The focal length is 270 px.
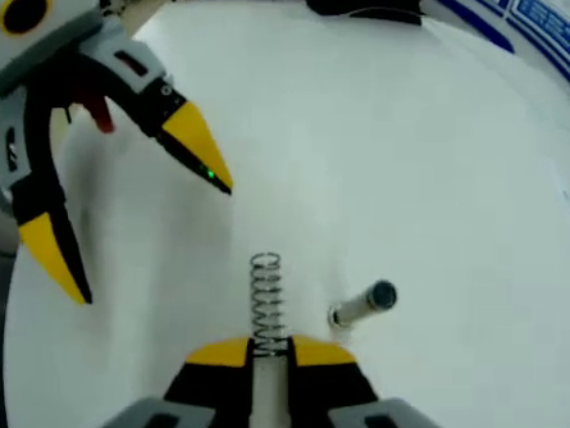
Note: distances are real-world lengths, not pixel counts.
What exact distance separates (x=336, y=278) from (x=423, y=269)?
60 mm

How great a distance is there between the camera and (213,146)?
0.123m

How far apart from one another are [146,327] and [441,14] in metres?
3.778

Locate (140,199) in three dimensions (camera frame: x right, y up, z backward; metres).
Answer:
(-0.099, 0.010, -0.166)

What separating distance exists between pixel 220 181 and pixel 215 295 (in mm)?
63

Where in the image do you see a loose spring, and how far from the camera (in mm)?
(265, 288), 143 mm

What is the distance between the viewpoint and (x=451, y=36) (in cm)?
38.9

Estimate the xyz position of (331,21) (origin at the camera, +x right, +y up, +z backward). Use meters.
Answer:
(0.075, 0.296, -0.335)

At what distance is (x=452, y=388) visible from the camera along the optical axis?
0.117m

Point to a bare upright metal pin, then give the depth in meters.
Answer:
[365, 303], 0.097 meters

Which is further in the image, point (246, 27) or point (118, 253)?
point (246, 27)

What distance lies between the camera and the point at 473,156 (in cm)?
21.0

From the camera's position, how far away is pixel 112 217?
0.158 metres

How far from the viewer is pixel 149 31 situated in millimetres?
309

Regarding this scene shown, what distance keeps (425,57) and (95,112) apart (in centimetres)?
40.7

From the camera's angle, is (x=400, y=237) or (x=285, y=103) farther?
(x=285, y=103)

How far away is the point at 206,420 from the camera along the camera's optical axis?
4.8 centimetres

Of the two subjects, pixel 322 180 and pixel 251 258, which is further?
pixel 322 180

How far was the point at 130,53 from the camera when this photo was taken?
109mm
